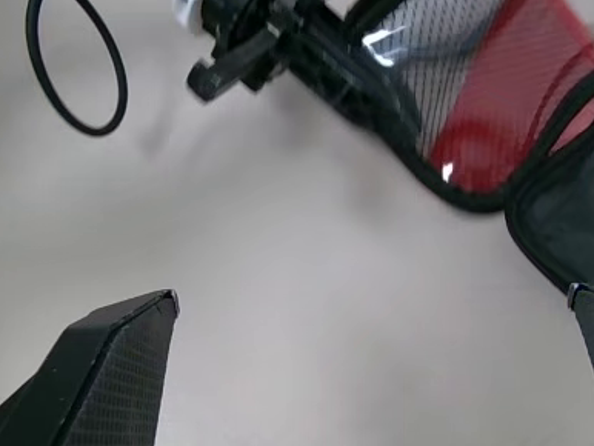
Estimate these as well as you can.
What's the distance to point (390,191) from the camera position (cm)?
It's roughly 31.3 centimetres from the lens.
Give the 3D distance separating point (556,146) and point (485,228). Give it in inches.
Around 2.3 inches, point to point.
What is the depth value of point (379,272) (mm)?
Depth: 282 millimetres.
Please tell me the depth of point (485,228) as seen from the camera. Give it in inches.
Estimated at 11.5 inches.
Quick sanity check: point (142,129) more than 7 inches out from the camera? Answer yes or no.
Yes
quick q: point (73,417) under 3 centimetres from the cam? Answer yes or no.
No
